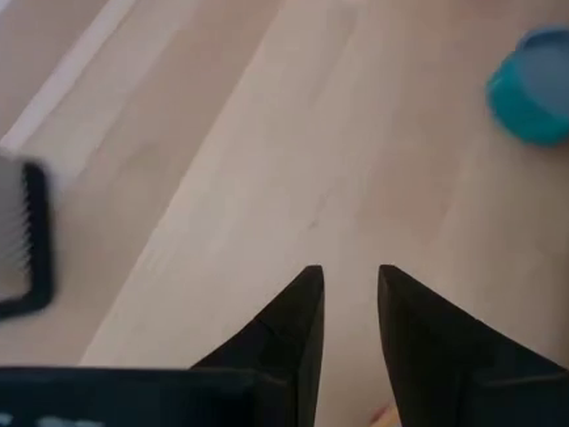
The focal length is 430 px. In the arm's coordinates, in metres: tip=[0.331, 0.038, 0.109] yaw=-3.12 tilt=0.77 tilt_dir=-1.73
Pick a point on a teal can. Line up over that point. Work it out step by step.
Teal can: pixel (552, 85)
Spot straight below the gripper: (292, 332)
Offset right in the image: about 0.145 m
Offset up in the image: about 0.136 m
Image right, in the arm's axes = (cos(yaw), sin(yaw)) = (cos(-3.12), sin(-3.12)) = (-1.000, -0.022)
Image up, in the arm's axes = (-sin(yaw), cos(yaw)) = (0.022, -1.000)
Move = offset right * image right + offset up * image up = 0.145 * (-1.000, -0.022) + 0.136 * (0.022, -1.000) = (-0.142, -0.139) m
Target = tip + move = (0.331, 0.038) + (-0.142, -0.139) = (0.189, -0.101) m
Length of the move = sqrt((-0.142)^2 + (-0.139)^2) = 0.199 m
Lined up to begin with (within 0.02 m)? 0.199 >= 0.02, so no
